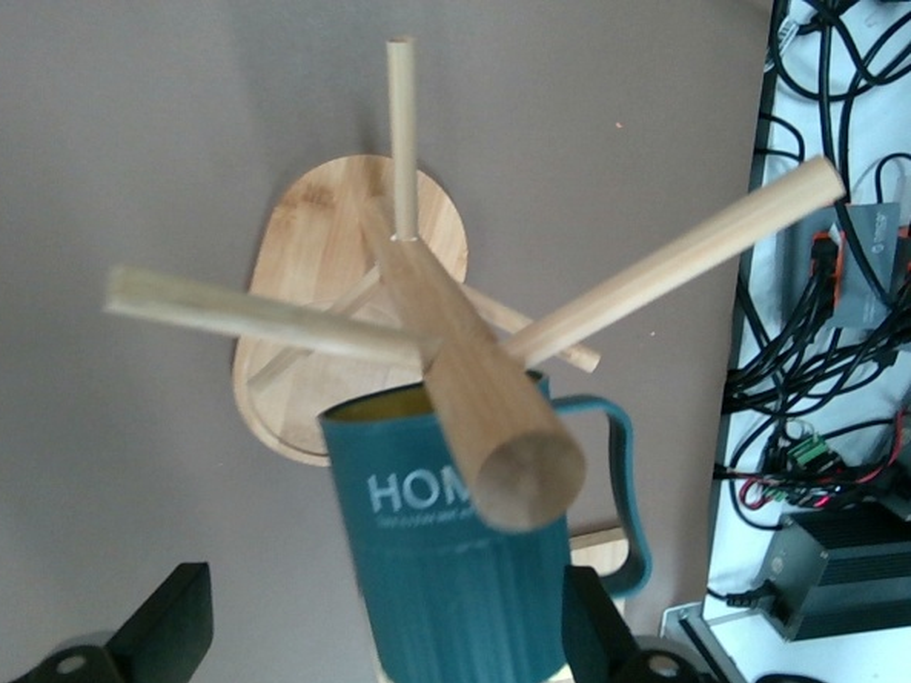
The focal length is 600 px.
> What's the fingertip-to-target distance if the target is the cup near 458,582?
2.6 cm
